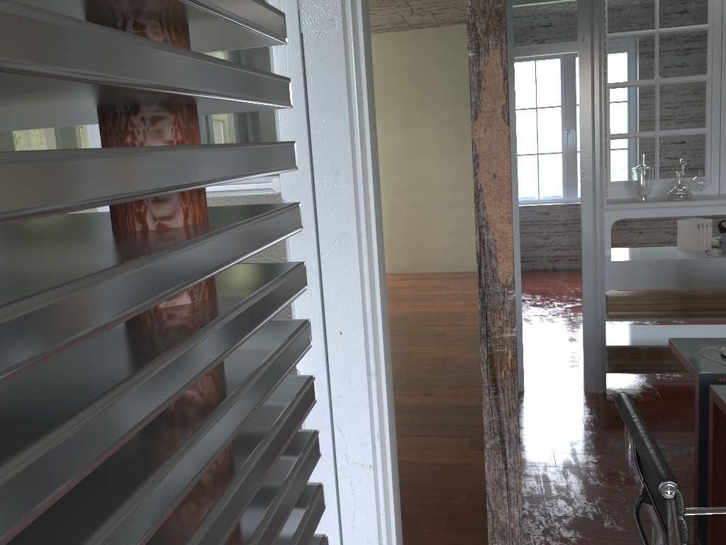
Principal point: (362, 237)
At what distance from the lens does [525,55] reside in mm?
3801

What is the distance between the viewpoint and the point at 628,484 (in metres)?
2.98

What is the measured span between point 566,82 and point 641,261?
4.12m

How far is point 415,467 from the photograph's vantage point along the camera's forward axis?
327 cm

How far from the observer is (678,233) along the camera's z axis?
409 cm

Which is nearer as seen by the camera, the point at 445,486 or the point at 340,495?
the point at 340,495

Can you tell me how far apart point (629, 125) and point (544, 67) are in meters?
3.64

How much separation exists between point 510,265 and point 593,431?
2.78 meters

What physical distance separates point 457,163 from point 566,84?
1.56 meters

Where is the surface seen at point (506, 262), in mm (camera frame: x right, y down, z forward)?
(263, 45, 1150)

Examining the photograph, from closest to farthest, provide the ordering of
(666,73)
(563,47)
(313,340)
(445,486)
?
(313,340) < (445,486) < (563,47) < (666,73)

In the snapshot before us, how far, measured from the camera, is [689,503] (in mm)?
2798

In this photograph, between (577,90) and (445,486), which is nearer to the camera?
(445,486)

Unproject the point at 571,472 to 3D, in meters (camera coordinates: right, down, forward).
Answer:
(1.03, 1.17, 3.11)

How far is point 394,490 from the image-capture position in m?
1.62

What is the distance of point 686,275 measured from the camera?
12.5 feet

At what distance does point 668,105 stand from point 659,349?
5.09 feet

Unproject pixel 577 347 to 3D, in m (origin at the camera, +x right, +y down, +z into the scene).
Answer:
(1.67, 0.86, 4.89)

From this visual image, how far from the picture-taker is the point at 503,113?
1110mm

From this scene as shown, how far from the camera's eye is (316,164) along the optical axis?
146 centimetres

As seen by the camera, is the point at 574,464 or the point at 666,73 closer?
the point at 574,464

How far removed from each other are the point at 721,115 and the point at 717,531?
8.65 ft

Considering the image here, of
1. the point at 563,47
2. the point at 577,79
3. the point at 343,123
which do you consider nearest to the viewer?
the point at 343,123
